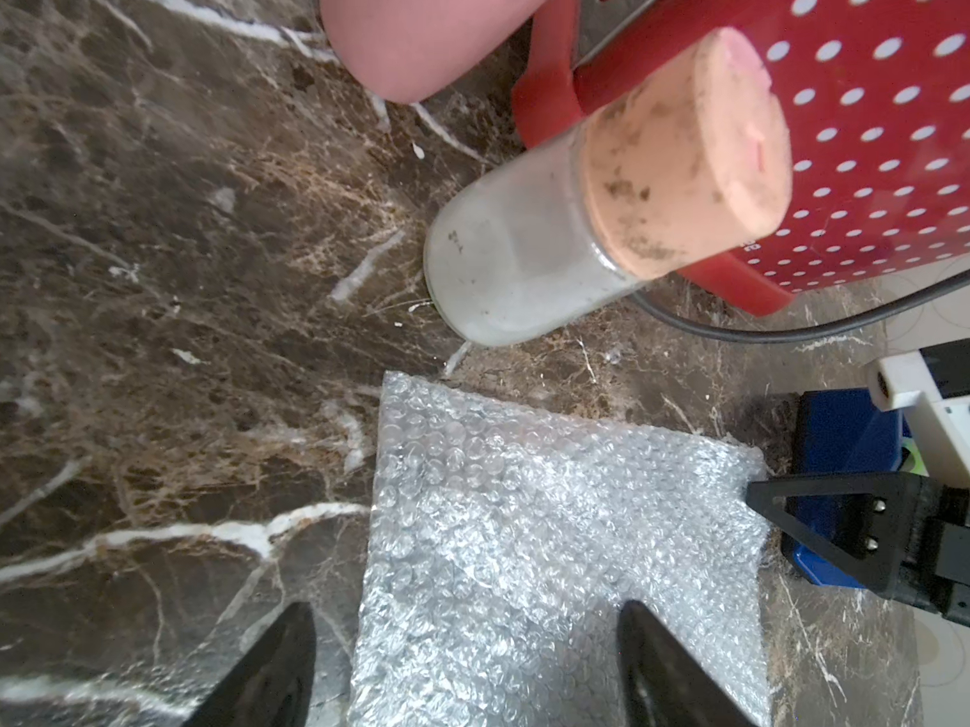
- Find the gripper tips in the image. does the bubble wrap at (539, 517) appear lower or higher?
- Higher
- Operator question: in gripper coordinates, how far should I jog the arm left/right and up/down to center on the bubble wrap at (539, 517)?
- 36 mm to the right and 56 mm down
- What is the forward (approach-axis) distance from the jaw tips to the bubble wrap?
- Approx. 91 mm
